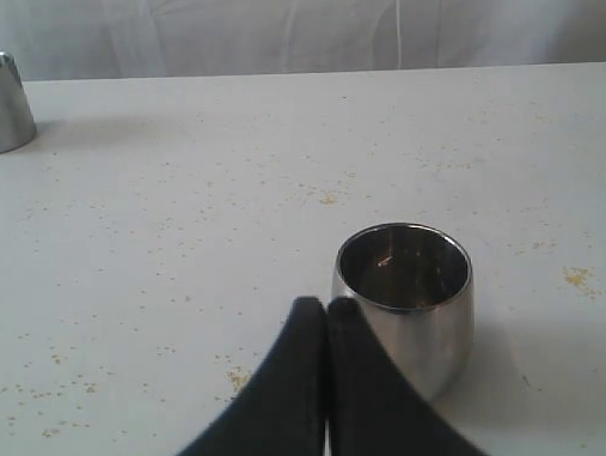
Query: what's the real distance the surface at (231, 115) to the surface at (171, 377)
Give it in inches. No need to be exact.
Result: I get 14 inches.
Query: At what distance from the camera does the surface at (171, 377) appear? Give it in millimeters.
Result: Around 336 millimeters.
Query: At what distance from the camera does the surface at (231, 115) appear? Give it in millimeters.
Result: 621 millimeters from the camera.
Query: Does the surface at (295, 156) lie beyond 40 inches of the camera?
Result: No
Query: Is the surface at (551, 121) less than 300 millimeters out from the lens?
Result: No
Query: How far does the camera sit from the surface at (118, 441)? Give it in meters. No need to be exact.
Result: Depth: 0.31 meters.
